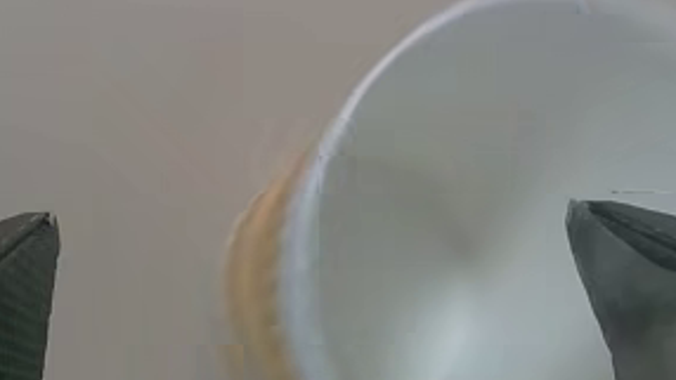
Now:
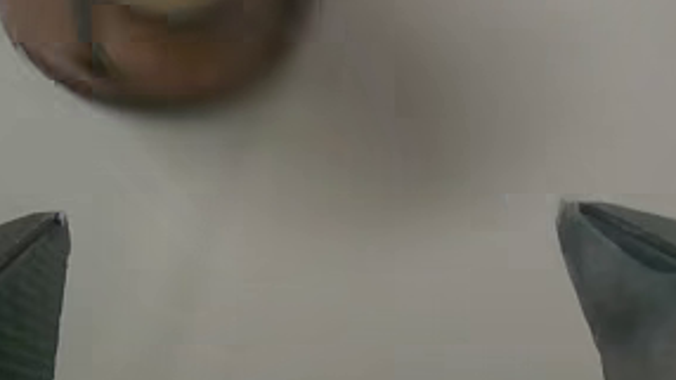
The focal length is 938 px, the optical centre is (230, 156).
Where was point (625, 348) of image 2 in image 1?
on the gripper
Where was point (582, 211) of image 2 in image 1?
on the gripper
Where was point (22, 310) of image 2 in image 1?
on the gripper
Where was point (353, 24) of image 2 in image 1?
out of view
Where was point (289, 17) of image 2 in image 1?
out of view
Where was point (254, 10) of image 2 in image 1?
out of view
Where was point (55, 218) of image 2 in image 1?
on the gripper
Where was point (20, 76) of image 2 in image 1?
out of view
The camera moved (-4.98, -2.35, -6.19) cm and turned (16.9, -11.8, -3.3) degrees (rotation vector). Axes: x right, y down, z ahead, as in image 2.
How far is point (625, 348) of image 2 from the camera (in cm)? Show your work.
Same point in image 1: it moves with the camera, so can't triangulate
Depth: about 8.8 cm
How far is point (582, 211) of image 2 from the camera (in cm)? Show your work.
Same point in image 1: it moves with the camera, so can't triangulate
Depth: about 9.9 cm
